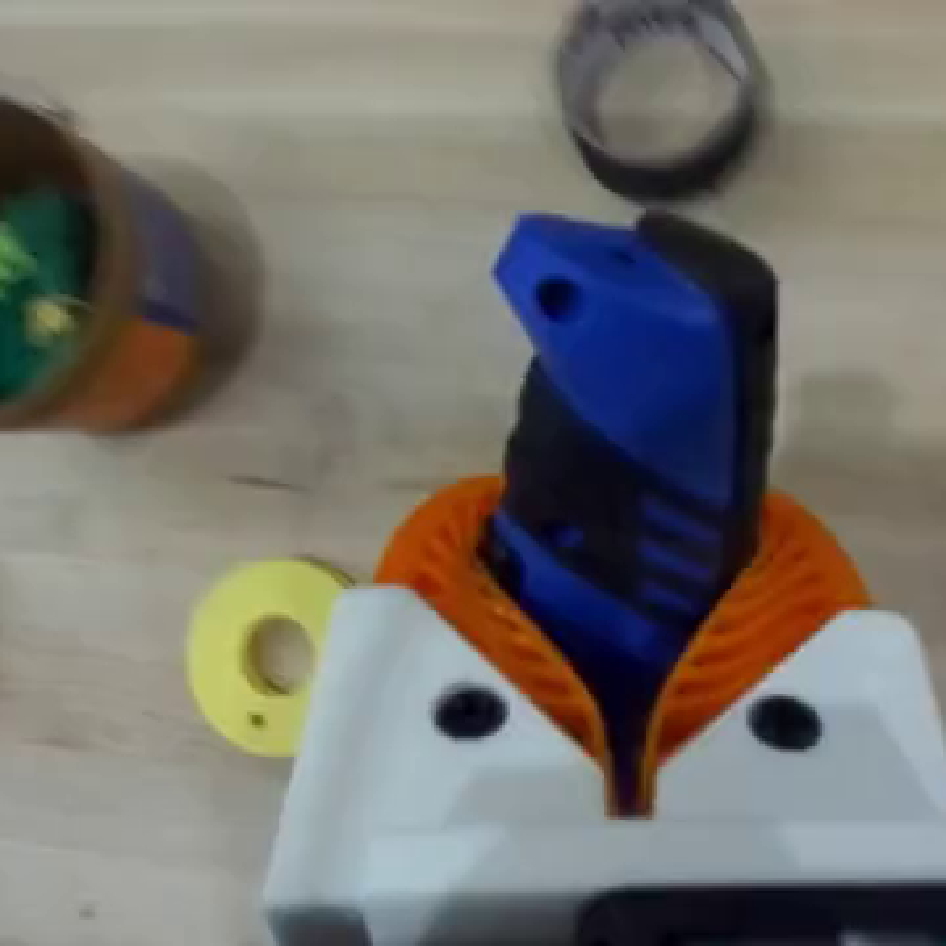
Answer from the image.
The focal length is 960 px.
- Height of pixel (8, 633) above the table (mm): 0
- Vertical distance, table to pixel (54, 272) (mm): 67
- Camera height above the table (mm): 444
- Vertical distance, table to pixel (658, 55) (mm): 21
